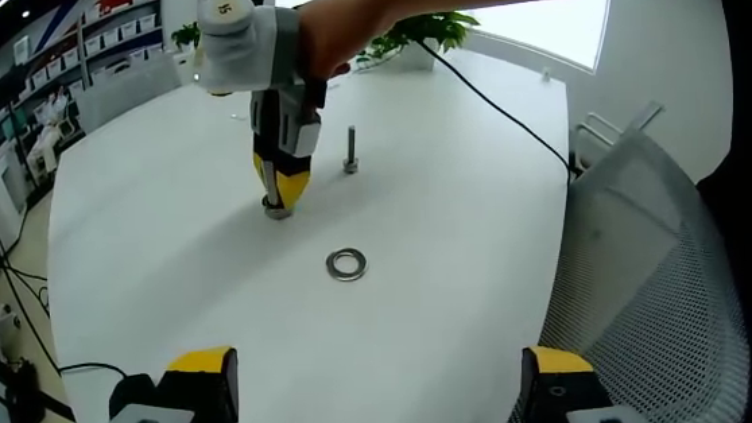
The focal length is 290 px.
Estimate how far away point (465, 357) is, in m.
0.188
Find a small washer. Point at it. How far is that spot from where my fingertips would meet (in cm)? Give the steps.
Where the fingertips would meet: at (378, 362), depth ≈ 11.6 cm
Small washer: at (348, 252), depth ≈ 25.7 cm
Ahead = object depth - fingertip depth = 25.7 - 11.6 = 14.1 cm
Right of the fingertips ≈ -2.4 cm
Down from the fingertips ≈ -3.7 cm
Distance = sqrt(ahead^2 + right^2 + down^2) = sqrt(14.1^2 + (-2.4)^2 + (-3.7)^2) = 14.8 cm
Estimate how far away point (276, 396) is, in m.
0.158
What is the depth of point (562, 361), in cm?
8.2
